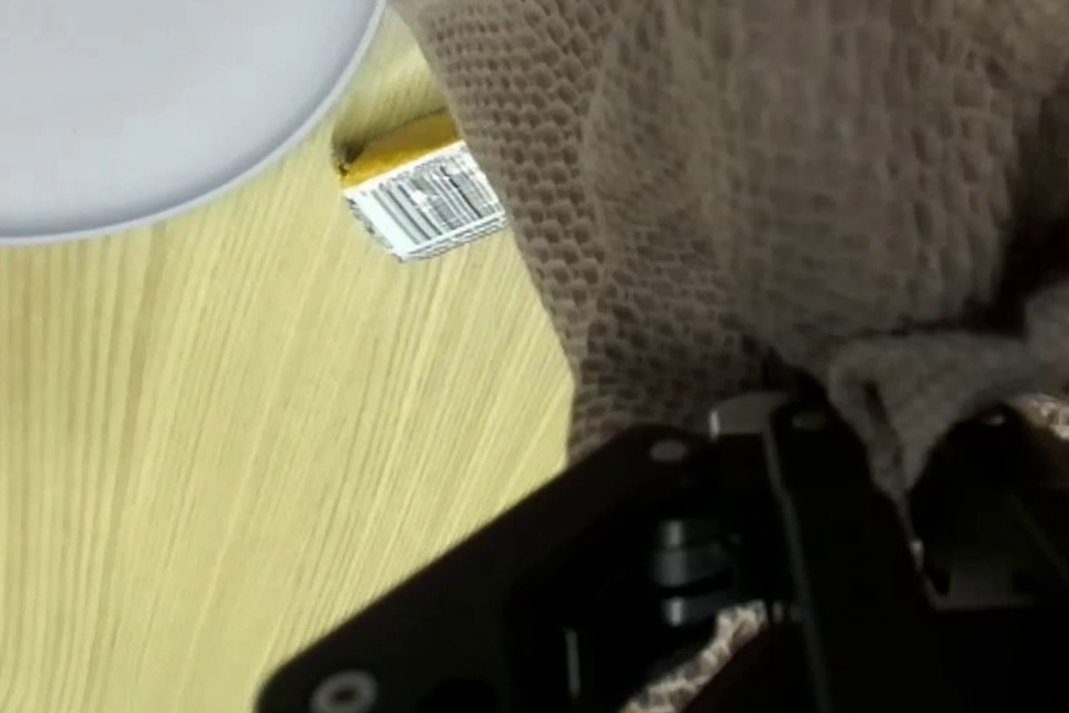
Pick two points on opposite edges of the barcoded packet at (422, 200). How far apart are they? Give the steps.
Real size ≈ 4.2 cm
Edges: (388, 132), (447, 251)
Size in pixels = √((447 − 388)² + (251 − 132)²) = 133 px
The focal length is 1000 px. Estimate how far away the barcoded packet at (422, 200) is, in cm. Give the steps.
Distance = focal length × real size ÷ size in pixels = 1000 × 4.2 ÷ 133 = 31.6 cm
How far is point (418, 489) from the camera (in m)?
0.457
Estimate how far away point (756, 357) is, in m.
0.148
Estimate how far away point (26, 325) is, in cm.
35.9
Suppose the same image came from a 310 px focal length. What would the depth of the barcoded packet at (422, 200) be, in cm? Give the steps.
Distance = focal length × real size ÷ size in pixels = 310 × 4.2 ÷ 133 = 9.8 cm
